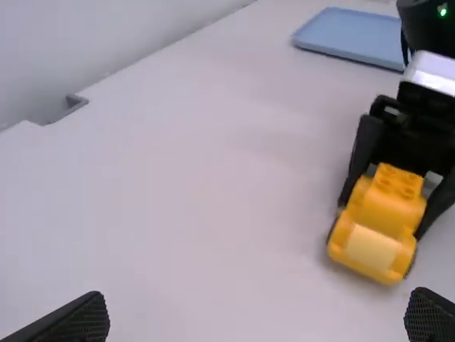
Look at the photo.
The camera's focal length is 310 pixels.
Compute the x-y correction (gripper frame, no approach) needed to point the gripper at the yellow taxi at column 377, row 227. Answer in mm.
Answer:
84 millimeters to the right; 43 millimeters down
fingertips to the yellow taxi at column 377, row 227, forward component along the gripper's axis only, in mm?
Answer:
113 millimeters
